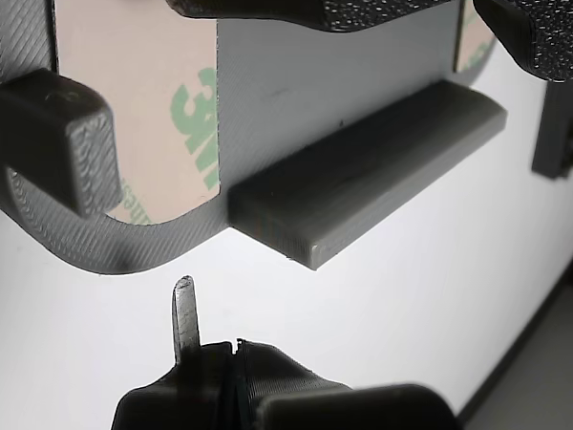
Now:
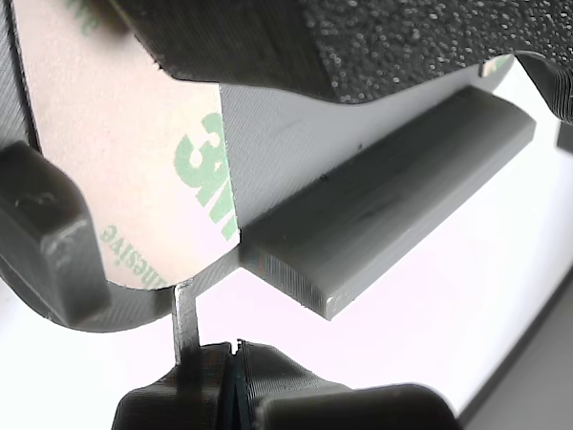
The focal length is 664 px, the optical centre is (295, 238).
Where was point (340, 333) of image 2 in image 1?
[317, 342]
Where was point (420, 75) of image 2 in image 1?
[399, 6]
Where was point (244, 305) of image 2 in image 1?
[225, 301]
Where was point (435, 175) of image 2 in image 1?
[412, 149]
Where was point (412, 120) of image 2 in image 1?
[389, 106]
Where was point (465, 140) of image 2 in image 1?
[439, 123]
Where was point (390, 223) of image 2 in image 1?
[370, 185]
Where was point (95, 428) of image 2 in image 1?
[78, 416]
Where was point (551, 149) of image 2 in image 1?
[525, 174]
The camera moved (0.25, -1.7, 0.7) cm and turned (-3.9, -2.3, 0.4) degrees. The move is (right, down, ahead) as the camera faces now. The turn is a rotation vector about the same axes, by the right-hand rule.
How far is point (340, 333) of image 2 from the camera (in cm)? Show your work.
In image 1: (317, 342)
Lens distortion: small
Without the rotation = (317, 342) rotated by (3.9, 2.3, -0.4) degrees = (344, 296)
Parallax in y = 296 − 333 = -37 px
Pixels from centre = 296 − 238 = 58 px
Depth = (focal length × move down − pixels from centre × move ahead) ÷ parallax = (664 × (-1.7) − 58 × 0.7) ÷ (-37) = (-1128.8 − 40.6) ÷ (-37) = -1169.4 ÷ (-37) = 31.6 cm
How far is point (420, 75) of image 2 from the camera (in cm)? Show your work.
In image 1: (399, 6)
Lens distortion: too large to triangulate
Estimated depth ≈ 6.8 cm
